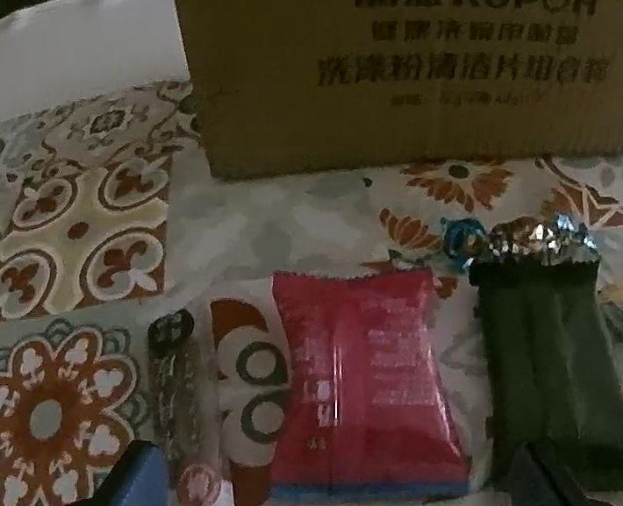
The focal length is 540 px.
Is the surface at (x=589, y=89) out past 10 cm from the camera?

yes

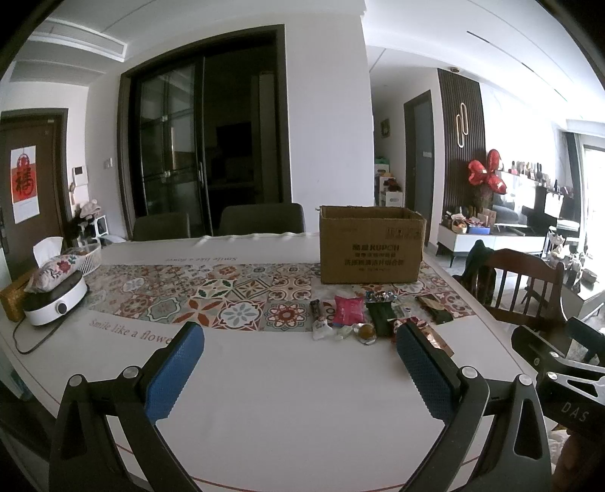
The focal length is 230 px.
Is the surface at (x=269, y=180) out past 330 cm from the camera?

no

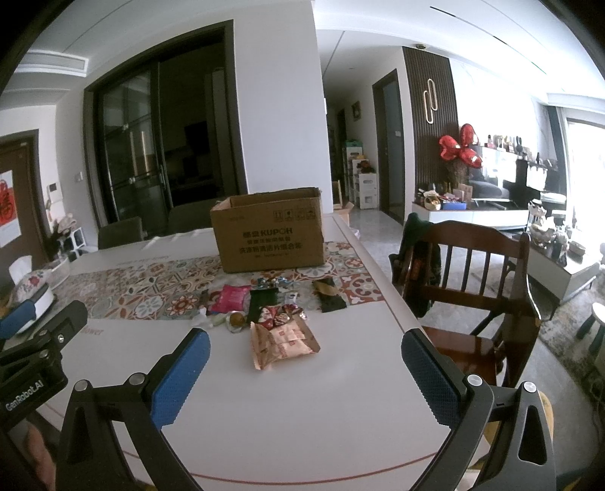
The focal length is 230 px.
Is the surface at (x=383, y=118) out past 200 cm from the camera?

yes

